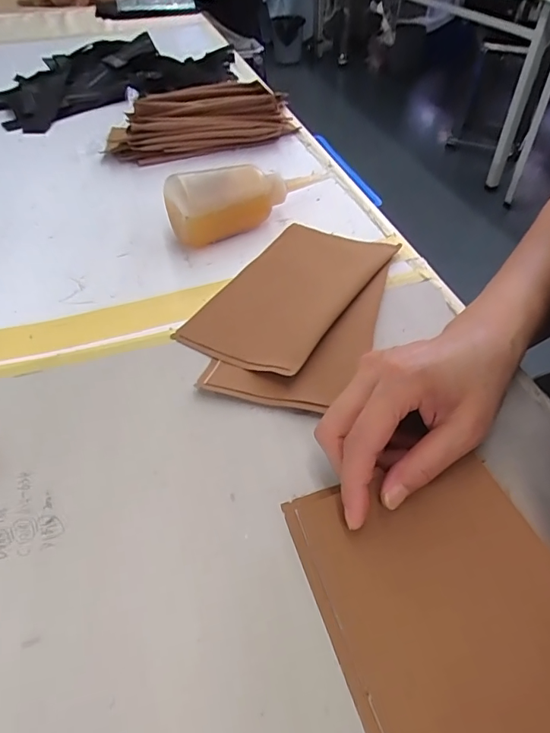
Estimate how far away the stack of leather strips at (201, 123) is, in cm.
59.7
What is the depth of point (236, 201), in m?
0.434
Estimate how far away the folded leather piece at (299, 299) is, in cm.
39.0
